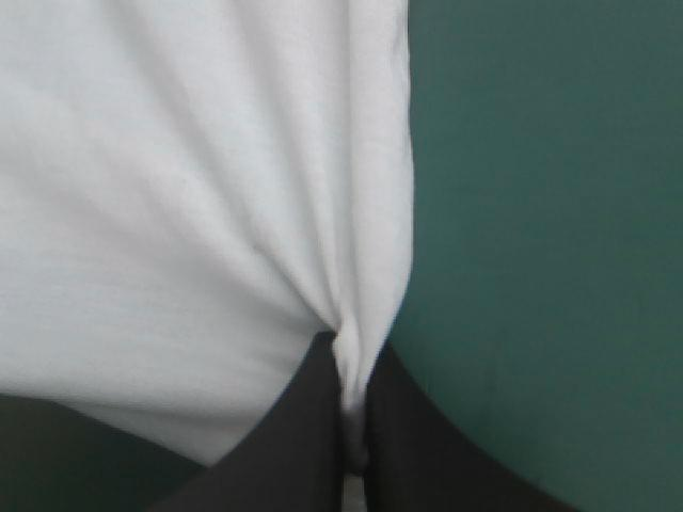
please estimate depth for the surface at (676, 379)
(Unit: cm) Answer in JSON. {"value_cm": 17.6}
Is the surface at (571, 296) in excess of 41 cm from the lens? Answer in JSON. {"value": false}
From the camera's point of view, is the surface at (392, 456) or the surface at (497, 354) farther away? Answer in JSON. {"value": "surface at (497, 354)"}
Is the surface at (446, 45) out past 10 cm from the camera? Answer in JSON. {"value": true}
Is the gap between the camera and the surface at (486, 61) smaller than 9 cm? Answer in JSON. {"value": false}
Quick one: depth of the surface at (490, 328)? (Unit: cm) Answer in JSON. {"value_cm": 18.3}
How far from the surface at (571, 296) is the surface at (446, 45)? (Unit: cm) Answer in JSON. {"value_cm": 10.6}
